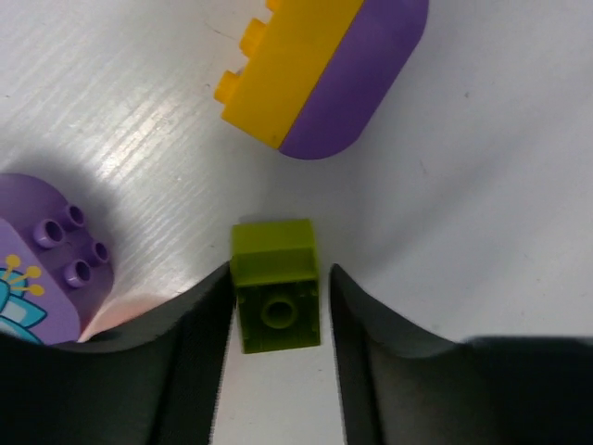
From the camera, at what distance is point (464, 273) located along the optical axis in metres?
0.164

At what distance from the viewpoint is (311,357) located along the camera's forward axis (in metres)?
0.173

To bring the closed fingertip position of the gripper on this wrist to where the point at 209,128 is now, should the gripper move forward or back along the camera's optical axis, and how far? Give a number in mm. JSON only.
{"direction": "back", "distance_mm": 18}

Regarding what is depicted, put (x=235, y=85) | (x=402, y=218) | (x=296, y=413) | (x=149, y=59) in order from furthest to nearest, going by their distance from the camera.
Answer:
(x=296, y=413) → (x=402, y=218) → (x=149, y=59) → (x=235, y=85)

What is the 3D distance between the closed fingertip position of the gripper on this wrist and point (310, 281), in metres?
0.023

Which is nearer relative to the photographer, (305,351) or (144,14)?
(144,14)

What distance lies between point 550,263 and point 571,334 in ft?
0.154

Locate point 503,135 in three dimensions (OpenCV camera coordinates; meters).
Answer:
(0.083, -0.035, 0.143)

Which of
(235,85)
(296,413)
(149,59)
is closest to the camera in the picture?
(235,85)

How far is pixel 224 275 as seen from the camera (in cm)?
13.0

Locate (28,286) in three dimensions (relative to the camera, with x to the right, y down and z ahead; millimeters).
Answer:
(-84, 20, 113)

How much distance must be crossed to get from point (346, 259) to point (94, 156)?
0.347 feet

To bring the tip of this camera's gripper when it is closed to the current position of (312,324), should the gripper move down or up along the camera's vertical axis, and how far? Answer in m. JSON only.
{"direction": "down", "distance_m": 0.020}

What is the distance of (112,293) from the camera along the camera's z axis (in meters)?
0.151

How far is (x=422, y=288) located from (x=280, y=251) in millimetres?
75

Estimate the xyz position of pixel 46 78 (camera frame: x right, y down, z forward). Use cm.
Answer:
(-8.4, -4.9, 12.1)

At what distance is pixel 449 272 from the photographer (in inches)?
6.42

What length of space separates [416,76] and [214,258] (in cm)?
10.5

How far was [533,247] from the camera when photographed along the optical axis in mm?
163

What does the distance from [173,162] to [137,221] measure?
0.028 m

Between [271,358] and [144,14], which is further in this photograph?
[271,358]

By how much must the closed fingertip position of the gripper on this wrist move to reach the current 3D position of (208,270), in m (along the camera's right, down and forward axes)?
(-0.030, 0.001, 0.002)

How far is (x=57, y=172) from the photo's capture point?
13.2 centimetres

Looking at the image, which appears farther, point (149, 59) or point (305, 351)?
point (305, 351)

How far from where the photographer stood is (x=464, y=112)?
0.453 ft

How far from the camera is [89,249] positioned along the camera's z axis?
13.0 centimetres

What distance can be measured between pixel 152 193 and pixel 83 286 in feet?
0.133
